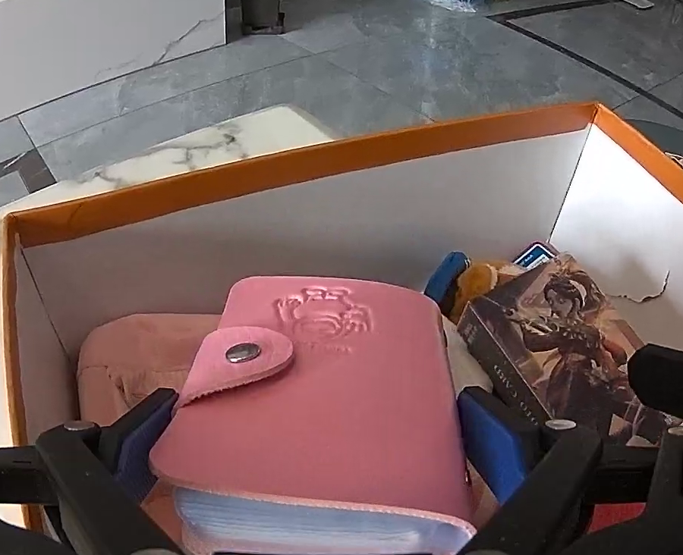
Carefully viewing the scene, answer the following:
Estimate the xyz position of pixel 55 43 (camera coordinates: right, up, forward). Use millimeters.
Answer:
(-688, 563, 1159)

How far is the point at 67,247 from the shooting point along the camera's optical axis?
0.19 metres

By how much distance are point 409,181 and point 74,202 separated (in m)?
0.14

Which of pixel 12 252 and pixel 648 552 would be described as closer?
pixel 648 552

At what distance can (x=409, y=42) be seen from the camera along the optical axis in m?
1.61

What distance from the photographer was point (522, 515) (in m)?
0.07

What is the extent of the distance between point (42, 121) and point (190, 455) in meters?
1.33

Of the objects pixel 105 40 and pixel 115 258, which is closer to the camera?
pixel 115 258

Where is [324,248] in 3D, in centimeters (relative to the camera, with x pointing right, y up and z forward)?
(-0.8, 1.3, 25.4)

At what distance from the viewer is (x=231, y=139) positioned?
1.414 feet

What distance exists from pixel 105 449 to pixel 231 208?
133 mm

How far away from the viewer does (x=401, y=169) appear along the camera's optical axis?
24.5 cm

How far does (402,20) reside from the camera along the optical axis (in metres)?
1.73

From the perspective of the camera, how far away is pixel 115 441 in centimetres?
9.9

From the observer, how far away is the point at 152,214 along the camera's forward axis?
0.20 meters

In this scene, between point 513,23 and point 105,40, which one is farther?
point 513,23

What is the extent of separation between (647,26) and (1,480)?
283.8 centimetres
